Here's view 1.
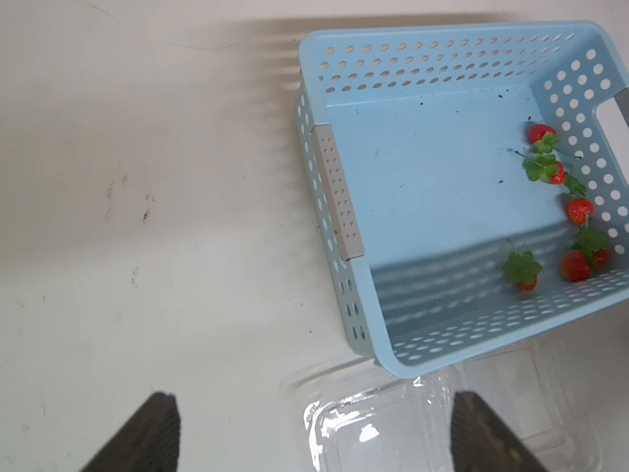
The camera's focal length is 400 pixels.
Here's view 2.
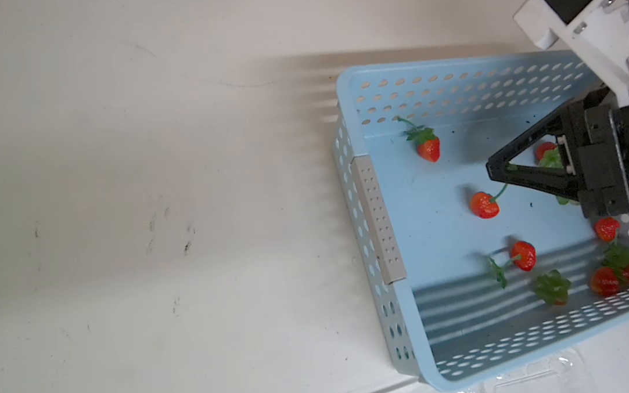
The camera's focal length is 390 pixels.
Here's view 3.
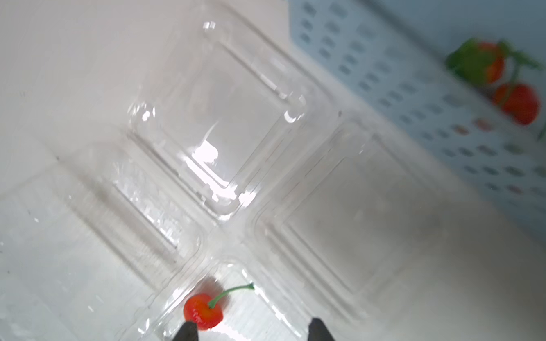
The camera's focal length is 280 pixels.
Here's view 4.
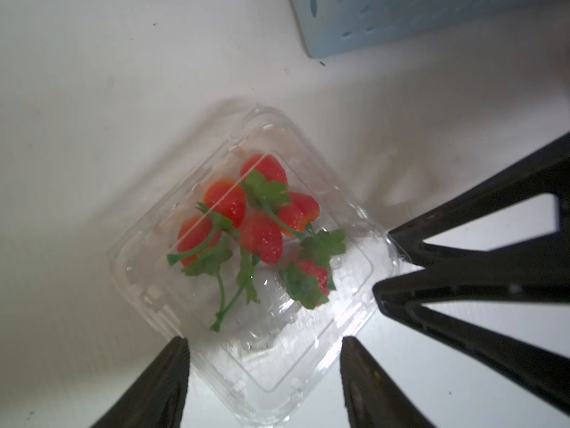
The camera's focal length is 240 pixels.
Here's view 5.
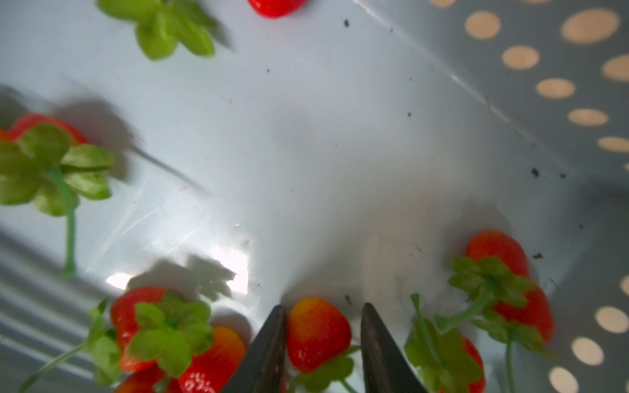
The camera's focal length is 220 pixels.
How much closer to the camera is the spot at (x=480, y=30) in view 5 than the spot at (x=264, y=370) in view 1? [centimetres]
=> 21.9 cm
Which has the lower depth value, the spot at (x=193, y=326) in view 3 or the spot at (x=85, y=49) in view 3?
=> The spot at (x=193, y=326) in view 3
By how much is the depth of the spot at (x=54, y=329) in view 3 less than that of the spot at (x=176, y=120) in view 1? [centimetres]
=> 11.6 cm
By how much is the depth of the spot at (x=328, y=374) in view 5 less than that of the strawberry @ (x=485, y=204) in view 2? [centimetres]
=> 25.5 cm
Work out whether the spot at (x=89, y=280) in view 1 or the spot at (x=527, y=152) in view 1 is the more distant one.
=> The spot at (x=527, y=152) in view 1
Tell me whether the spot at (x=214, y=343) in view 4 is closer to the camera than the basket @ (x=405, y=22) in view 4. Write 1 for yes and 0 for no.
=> 1
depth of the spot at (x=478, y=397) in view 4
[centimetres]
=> 17.6 cm
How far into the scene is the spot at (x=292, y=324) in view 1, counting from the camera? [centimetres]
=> 29.3 cm
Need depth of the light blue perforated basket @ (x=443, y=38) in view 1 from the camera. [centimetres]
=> 29.5 cm
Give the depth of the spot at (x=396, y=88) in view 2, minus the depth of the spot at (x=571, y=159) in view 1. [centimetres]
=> -7.4 cm
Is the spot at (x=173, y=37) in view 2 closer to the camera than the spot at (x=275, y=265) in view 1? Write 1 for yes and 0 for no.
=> 0
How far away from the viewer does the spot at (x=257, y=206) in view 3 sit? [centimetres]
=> 19.3 cm
